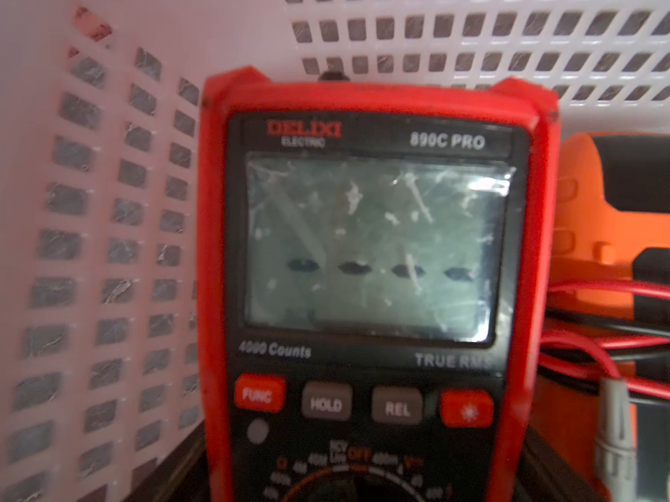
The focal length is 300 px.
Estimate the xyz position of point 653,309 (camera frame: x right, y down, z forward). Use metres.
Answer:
(0.095, 0.016, 0.081)

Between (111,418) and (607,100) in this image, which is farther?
(607,100)

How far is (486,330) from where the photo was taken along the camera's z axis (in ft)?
0.20

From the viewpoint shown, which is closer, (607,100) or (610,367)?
(610,367)

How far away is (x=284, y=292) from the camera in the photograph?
2.64 inches

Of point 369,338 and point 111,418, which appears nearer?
point 369,338

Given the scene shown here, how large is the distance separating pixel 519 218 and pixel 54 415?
0.366ft

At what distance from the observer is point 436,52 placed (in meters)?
0.11

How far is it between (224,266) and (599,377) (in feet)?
0.35

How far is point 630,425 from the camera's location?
0.253 ft

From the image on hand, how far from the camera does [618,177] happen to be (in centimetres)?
9.1

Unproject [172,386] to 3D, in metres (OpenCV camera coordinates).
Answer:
(-0.051, 0.041, 0.101)

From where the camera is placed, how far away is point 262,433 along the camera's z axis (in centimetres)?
6.9

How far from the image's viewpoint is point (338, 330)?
66mm

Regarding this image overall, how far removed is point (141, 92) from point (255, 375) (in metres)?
0.08

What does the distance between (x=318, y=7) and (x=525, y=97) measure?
7.8 cm

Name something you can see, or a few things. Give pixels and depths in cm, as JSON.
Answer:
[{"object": "red multimeter", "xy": [365, 373], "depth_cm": 6.5}, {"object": "scratched glossy screen", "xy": [373, 239], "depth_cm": 6.4}]

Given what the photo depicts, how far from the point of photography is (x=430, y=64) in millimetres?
115
